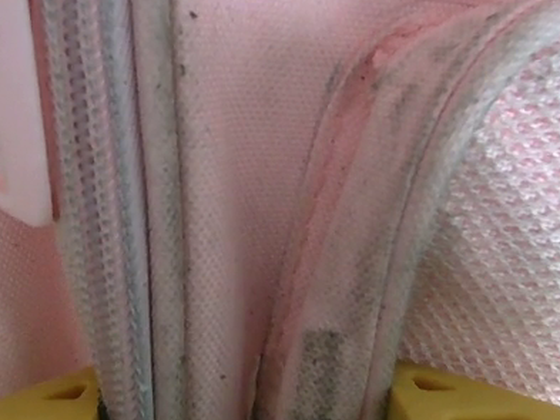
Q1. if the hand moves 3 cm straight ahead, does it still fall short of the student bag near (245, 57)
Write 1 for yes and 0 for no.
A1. 0

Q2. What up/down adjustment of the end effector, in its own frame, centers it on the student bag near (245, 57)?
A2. up 5.1 cm

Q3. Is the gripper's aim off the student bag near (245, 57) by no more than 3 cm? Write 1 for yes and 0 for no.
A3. 0

